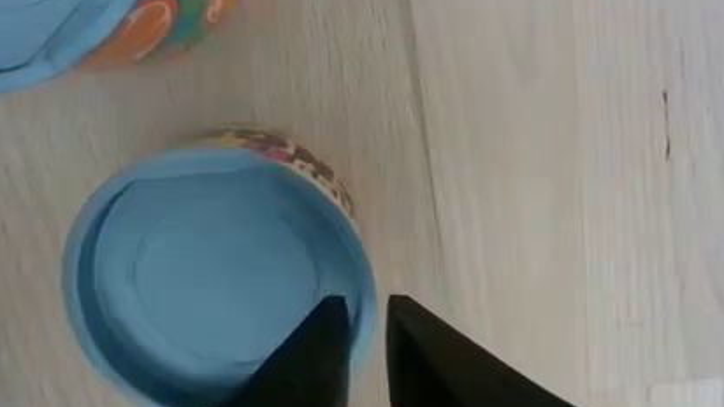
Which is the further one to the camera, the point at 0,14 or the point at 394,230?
the point at 394,230

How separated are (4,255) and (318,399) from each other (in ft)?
0.395

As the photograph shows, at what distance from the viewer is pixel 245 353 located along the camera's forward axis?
12.0 cm

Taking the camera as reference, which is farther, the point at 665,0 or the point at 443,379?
the point at 665,0

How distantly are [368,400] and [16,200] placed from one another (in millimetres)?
108

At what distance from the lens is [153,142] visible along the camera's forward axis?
0.137 meters

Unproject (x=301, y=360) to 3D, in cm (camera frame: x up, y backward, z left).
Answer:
(-2.1, -7.6, 0.8)

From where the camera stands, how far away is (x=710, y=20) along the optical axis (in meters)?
0.177

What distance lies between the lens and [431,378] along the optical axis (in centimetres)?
7.6

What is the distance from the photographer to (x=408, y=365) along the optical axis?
0.087 m

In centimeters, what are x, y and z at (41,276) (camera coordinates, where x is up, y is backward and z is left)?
(-2.0, -14.5, 8.7)

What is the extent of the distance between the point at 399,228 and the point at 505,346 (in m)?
0.084

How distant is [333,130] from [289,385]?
79 millimetres

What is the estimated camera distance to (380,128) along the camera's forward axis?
0.138 metres

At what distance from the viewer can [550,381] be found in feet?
0.680

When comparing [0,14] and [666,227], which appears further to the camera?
[666,227]

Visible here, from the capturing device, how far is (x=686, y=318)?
20.2cm

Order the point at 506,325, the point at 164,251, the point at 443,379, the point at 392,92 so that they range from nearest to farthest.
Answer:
the point at 443,379 < the point at 164,251 < the point at 392,92 < the point at 506,325

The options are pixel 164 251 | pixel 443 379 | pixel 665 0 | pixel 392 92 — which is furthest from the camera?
pixel 665 0

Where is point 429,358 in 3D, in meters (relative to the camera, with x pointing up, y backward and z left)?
(-0.021, -0.079, -0.009)

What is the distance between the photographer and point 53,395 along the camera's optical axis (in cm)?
15.5

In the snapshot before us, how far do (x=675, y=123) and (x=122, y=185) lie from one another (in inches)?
6.47
